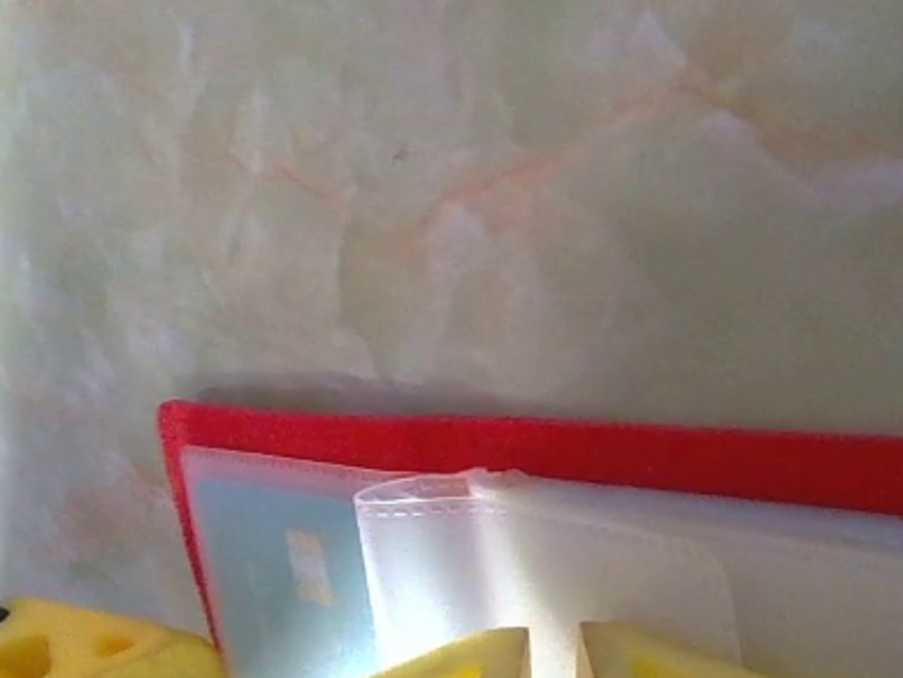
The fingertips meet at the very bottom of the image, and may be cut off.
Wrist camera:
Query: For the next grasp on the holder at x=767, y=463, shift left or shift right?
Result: Right, that's it.
